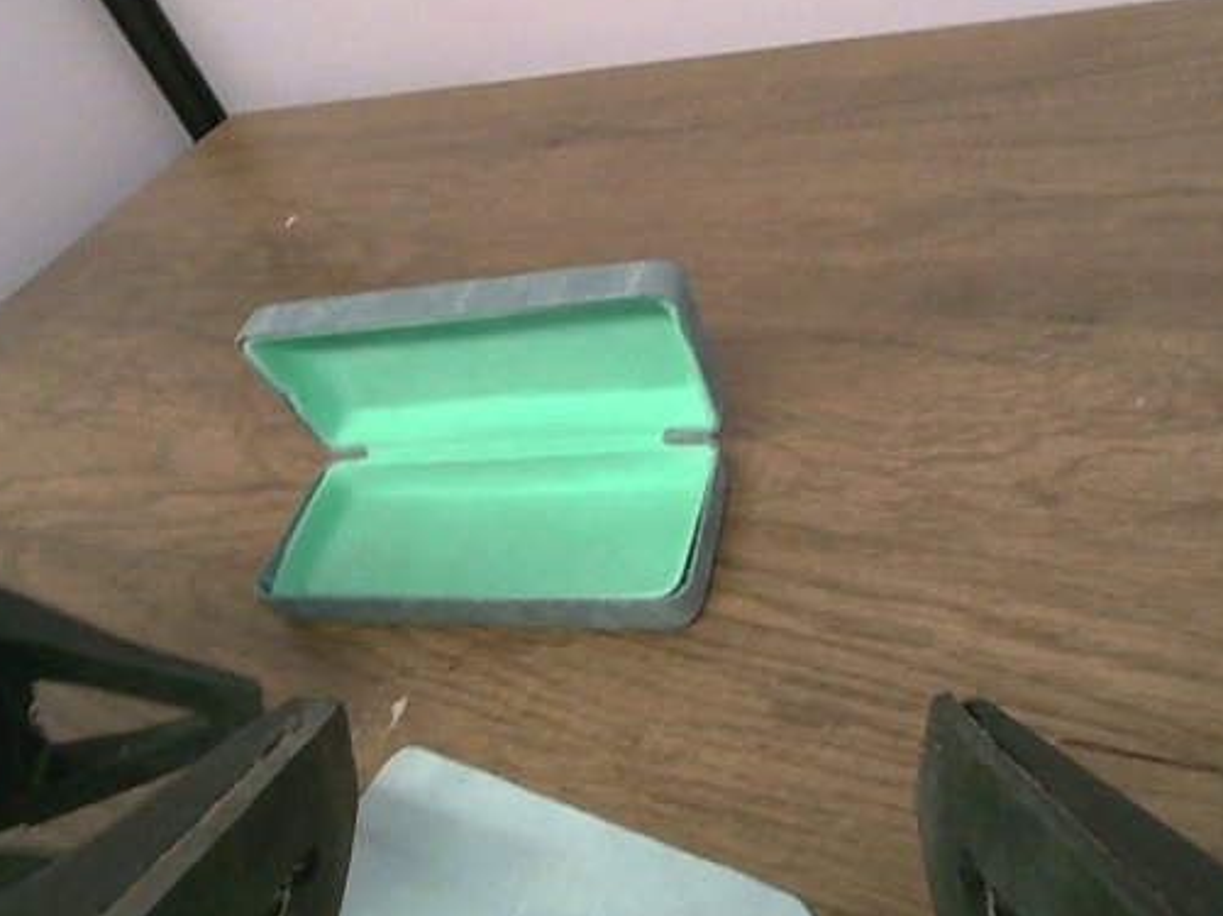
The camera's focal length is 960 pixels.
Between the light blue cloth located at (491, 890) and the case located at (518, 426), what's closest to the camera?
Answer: The light blue cloth.
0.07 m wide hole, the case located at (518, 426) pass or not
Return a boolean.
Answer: False
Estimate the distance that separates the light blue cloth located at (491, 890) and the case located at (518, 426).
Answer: 6.1 in.
